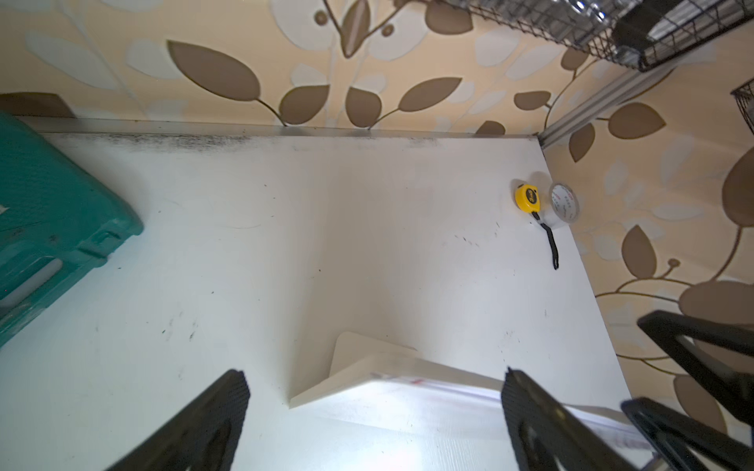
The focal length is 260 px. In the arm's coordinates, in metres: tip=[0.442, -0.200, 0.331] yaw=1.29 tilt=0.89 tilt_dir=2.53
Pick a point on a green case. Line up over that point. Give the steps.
Green case: at (66, 221)
Going straight down, the gripper lands at: (293, 351)
Gap right in the image ≈ -0.248 m
Gap up in the image ≈ 0.125 m
Image right, in the arm's axes = (cos(yaw), sin(yaw)) = (cos(1.29), sin(1.29)) = (0.277, 0.961)
Image up, in the arm's axes = (-sin(yaw), cos(yaw)) = (-0.961, 0.277)
Move = gap right · image right + gap up · image up = -0.248 · (0.277, 0.961) + 0.125 · (-0.961, 0.277) = (-0.189, -0.204) m
Target = tip + move = (0.442, -0.200) + (-0.189, -0.204) = (0.253, -0.404) m
Length of the move = √((-0.189)² + (-0.204)²) = 0.278 m
Lined up to begin with (within 0.02 m)? 0.278 ≥ 0.02, so no
